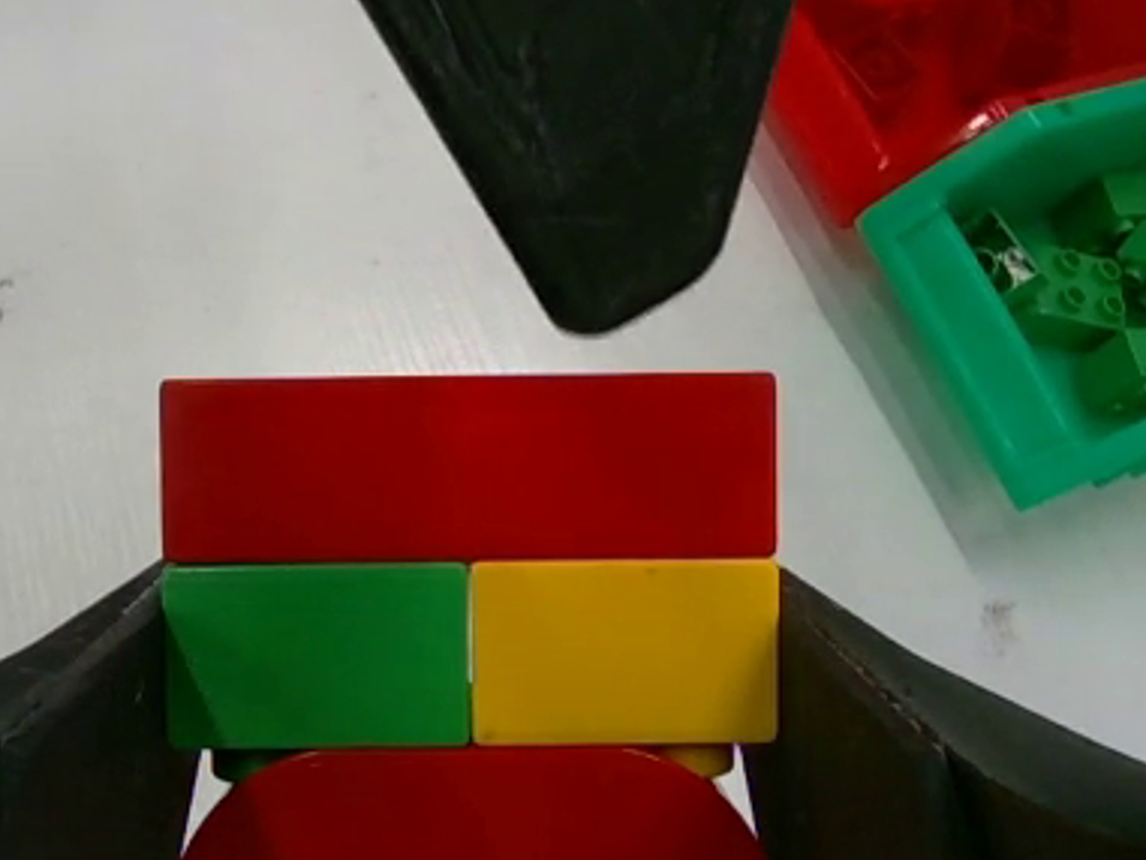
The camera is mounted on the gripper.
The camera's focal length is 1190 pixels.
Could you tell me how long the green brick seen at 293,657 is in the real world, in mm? 30
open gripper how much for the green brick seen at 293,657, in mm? 18
